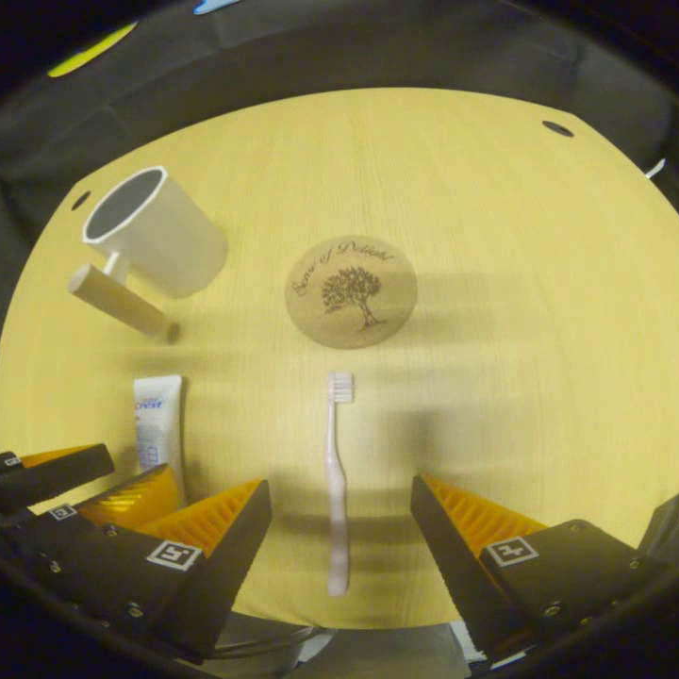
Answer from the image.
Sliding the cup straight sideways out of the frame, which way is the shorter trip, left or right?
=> left
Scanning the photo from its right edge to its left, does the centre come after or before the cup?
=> before
